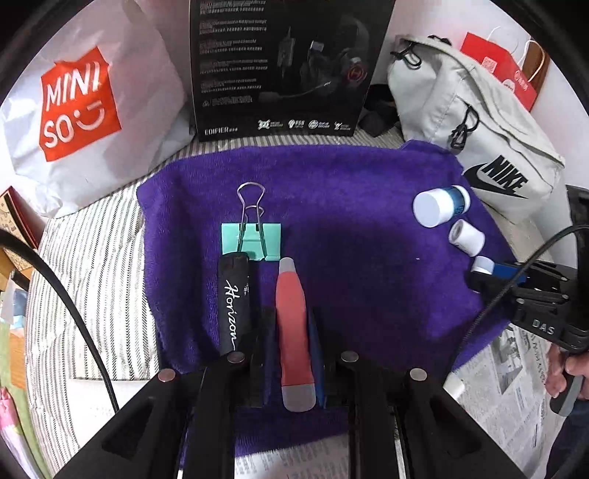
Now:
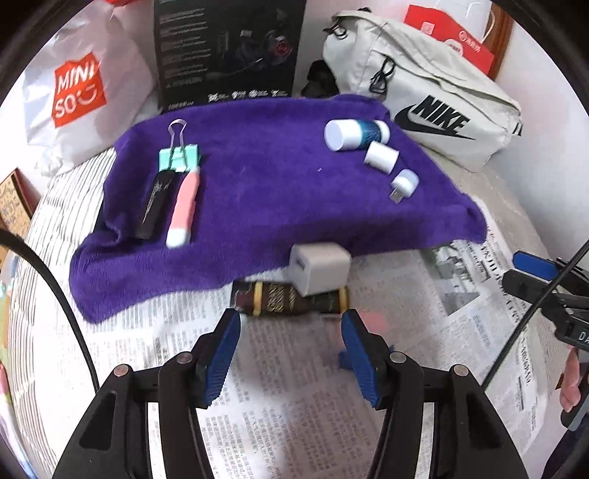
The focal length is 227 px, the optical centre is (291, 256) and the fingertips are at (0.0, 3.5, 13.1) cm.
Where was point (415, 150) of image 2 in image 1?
[486, 219]
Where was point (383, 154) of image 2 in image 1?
[473, 238]
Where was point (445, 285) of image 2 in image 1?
[503, 367]
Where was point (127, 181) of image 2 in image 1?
[180, 272]
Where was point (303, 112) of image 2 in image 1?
[383, 166]
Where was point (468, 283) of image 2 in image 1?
[516, 359]
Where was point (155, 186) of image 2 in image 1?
[228, 289]
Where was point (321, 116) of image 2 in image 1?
[400, 172]
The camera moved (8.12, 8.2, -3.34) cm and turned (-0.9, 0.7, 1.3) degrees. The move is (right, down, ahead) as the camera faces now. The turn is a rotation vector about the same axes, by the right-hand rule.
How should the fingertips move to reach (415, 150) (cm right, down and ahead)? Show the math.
Match in image 1: (486, 219)
Lens distortion: too large to triangulate
Estimated depth ≈ 22.2 cm
Right of the camera ≈ 15.1 cm
Down from the camera ≈ -12.7 cm
Offset = (right, down, depth) - fingertips = (15.1, -12.7, 22.2) - (0.0, 3.5, 13.1) = (15.1, -16.2, 9.1) cm
Between the fingers? no
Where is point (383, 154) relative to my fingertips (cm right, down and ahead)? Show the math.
Match in image 1: (473, 238)
Lens distortion: too large to triangulate
Estimated depth ≈ 20.8 cm
Right of the camera ≈ 9.7 cm
Down from the camera ≈ -10.7 cm
Offset = (right, down, depth) - fingertips = (9.7, -10.7, 20.8) - (0.0, 3.5, 13.1) = (9.7, -14.2, 7.7) cm
Between the fingers? no
